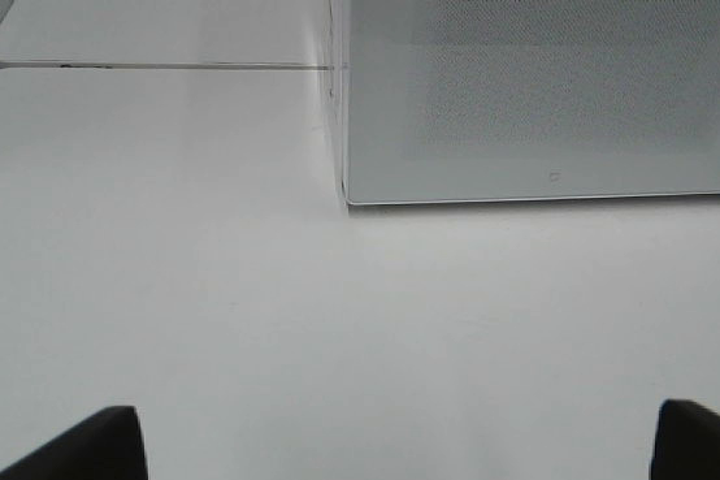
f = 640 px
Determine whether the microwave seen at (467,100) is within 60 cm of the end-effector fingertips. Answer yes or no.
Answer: Yes.
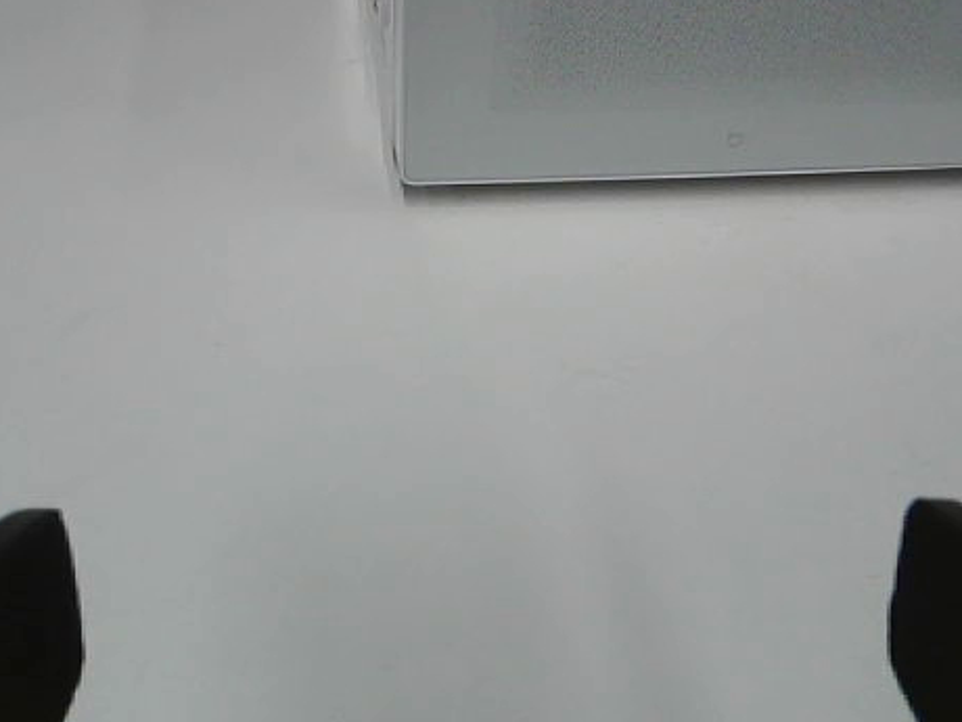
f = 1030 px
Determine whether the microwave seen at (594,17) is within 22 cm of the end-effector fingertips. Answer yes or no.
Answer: No.
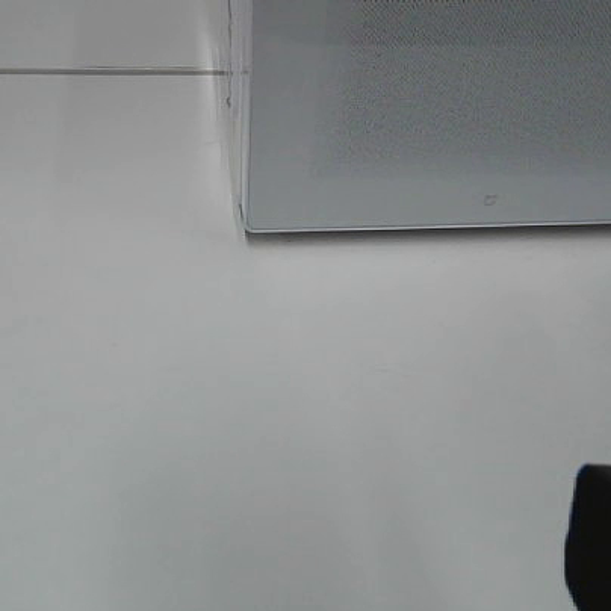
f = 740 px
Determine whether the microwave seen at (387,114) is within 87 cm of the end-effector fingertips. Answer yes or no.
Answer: Yes.
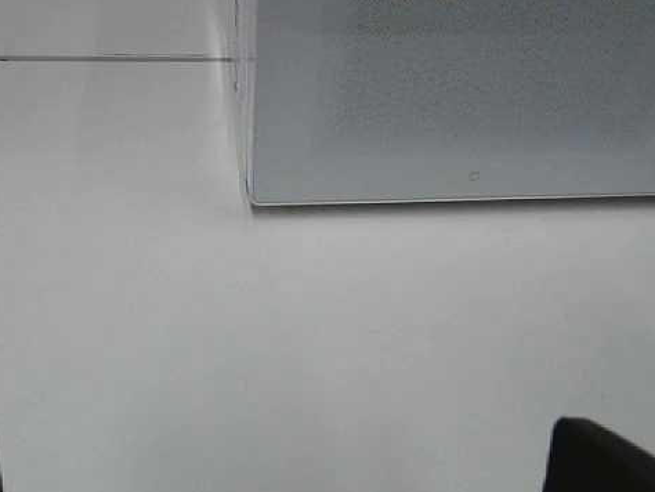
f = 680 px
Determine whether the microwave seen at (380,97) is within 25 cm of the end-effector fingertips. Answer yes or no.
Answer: No.
